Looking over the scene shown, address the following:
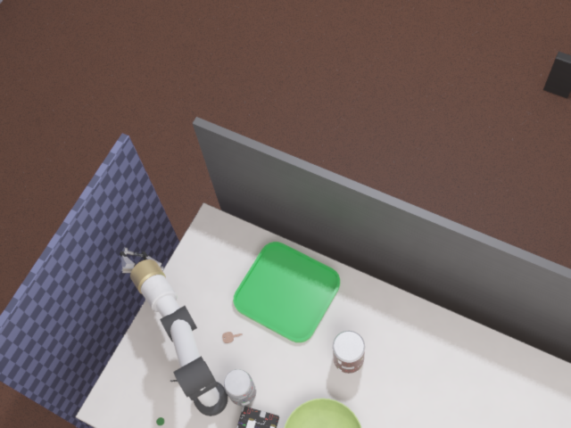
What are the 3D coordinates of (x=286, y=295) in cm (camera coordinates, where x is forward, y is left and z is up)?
(196.6, -0.3, -20.2)

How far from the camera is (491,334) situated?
74.46 inches

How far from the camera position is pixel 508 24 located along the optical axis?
3.125m

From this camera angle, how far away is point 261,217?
7.122ft

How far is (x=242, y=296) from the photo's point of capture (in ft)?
6.472

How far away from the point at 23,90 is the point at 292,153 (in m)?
1.118

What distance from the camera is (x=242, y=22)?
10.563 feet

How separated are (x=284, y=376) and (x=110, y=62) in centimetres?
177.7

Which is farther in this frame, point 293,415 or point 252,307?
point 252,307

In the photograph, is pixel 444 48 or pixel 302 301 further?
pixel 444 48

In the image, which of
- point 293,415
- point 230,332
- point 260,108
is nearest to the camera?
point 293,415

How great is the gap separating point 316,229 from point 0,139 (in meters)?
1.580

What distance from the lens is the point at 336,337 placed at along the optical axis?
1.802 metres

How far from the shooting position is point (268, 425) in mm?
1809

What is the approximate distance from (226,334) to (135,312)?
0.611 meters

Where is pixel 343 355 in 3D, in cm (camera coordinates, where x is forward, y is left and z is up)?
(178.3, -13.1, -31.8)

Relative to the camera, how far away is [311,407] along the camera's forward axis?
1.820 m
